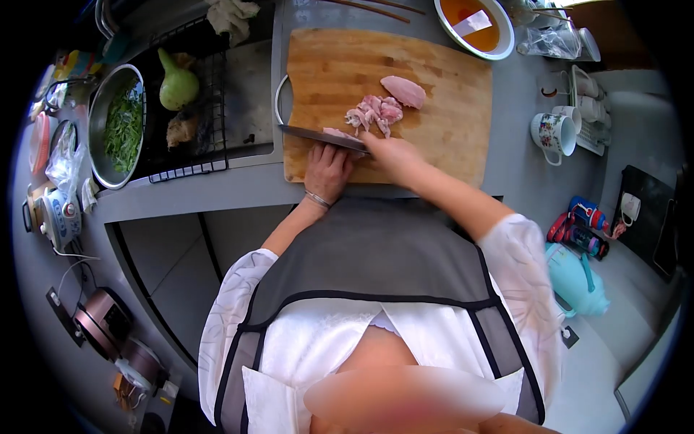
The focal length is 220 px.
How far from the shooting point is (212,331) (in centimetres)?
18.2

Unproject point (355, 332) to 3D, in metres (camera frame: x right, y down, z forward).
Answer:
(0.001, 0.088, 0.156)

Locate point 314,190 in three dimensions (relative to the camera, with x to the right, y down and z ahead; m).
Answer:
(-0.072, -0.051, 0.397)

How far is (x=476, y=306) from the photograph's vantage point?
17.1 cm

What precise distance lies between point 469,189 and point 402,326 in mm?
225

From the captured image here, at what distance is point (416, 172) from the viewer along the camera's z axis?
1.015 feet

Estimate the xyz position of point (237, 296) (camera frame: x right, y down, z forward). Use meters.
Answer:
(-0.139, 0.093, 0.228)

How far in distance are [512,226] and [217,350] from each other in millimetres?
367

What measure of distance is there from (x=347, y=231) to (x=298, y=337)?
13.1cm

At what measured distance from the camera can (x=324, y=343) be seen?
152 mm

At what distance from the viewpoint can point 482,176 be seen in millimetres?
458

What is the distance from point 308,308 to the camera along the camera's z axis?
179mm

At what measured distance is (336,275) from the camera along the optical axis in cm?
19.7

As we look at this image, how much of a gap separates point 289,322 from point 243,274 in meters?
0.130

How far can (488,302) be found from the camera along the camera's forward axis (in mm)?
170

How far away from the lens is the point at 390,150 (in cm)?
32.4

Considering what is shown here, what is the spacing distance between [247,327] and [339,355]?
3.97 inches
